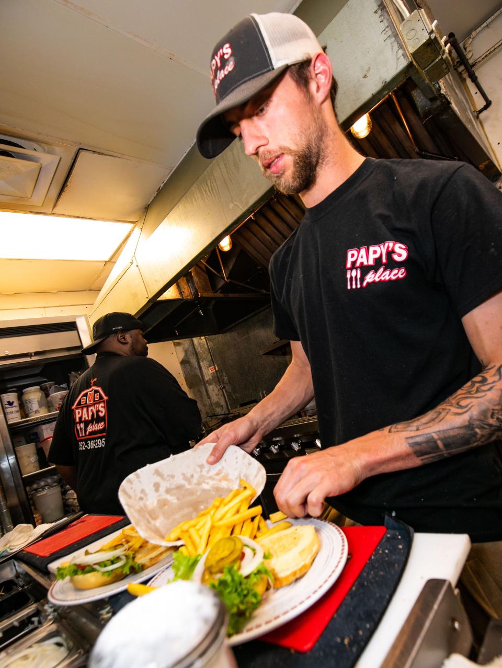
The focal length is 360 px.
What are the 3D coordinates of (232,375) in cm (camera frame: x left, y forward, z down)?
(28, 553, 65)

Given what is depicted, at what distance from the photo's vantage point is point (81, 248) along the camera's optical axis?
13.6ft

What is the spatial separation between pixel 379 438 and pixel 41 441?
12.8ft

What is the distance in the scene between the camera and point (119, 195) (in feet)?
10.7

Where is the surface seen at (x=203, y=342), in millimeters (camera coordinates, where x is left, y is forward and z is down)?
(788, 5922, 144)

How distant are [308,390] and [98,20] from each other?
209 cm

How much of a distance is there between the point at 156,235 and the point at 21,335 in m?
1.91

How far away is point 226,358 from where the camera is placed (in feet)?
18.2

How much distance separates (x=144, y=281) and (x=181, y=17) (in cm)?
207

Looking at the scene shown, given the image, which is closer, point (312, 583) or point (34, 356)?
point (312, 583)

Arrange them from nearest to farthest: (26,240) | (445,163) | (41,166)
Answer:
(445,163) < (41,166) < (26,240)

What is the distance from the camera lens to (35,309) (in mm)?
5152

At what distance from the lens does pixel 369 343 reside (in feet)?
3.57

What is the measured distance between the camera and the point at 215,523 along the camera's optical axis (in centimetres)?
85

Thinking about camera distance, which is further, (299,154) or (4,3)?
(4,3)

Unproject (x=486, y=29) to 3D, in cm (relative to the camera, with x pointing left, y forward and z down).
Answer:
(-227, 343, -294)

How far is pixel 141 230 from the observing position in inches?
142

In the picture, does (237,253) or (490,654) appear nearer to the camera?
(490,654)

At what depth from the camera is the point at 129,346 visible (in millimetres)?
2984

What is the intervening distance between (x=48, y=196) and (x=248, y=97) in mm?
2683

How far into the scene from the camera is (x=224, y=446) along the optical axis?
1.23 meters

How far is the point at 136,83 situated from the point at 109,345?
1.83 meters

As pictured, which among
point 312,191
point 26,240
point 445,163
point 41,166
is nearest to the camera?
point 445,163
